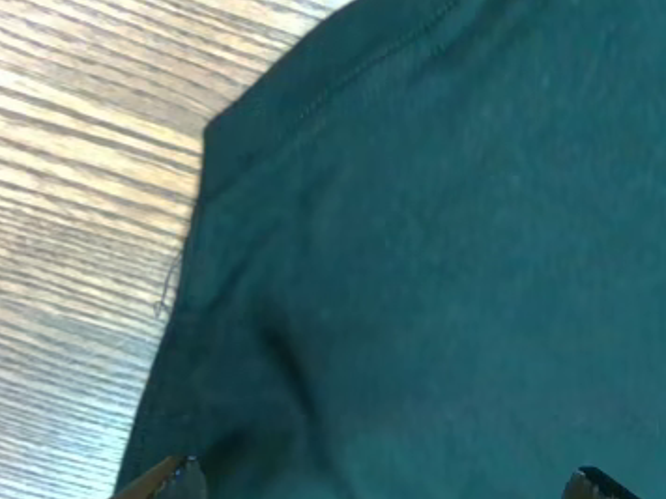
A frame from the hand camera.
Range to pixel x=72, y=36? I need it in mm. I'd estimate 199 mm.
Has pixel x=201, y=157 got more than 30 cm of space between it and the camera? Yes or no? no
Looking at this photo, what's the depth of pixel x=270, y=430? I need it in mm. The depth is 220 mm.
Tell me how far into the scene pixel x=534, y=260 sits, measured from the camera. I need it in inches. The depth is 8.4 in.
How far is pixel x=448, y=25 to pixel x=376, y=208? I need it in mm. It's about 65 mm.
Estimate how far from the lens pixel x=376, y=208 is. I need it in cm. Estimated at 20.9 cm.
